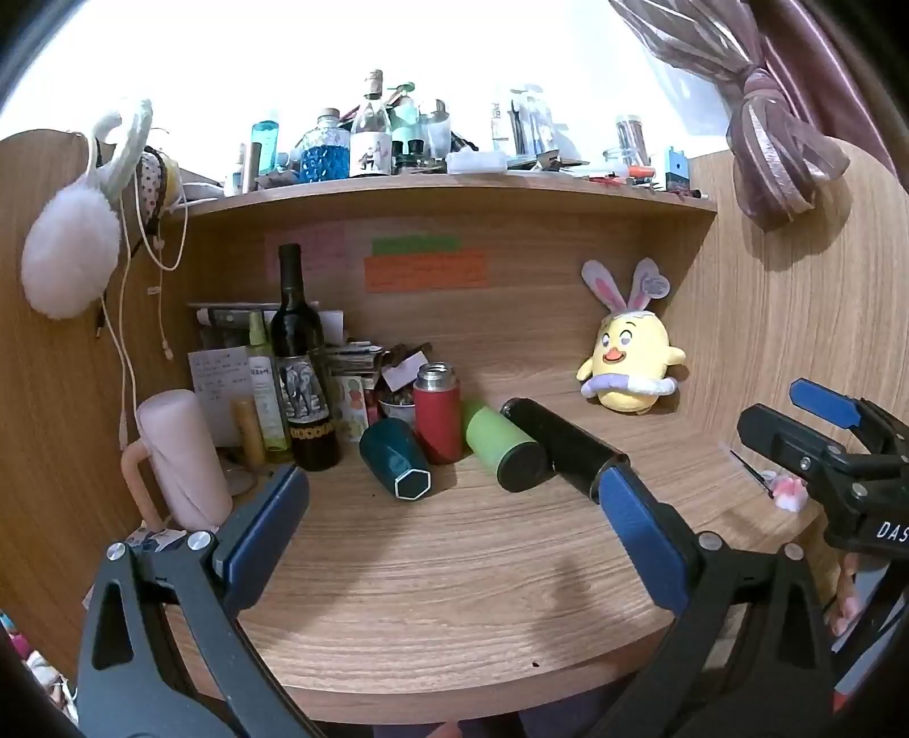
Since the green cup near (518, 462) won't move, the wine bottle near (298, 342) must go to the right in the image to meet it.
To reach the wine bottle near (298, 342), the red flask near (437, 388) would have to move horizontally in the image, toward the left.
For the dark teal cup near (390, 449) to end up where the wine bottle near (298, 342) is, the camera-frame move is 4.4 inches to the left, 4.8 inches up and 0.2 inches forward.
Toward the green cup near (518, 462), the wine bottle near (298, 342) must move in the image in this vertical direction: down.
